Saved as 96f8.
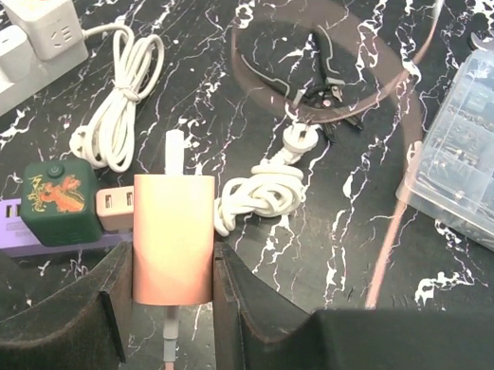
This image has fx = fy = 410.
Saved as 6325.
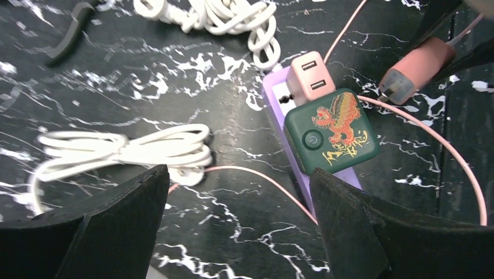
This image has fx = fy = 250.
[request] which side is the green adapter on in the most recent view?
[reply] right
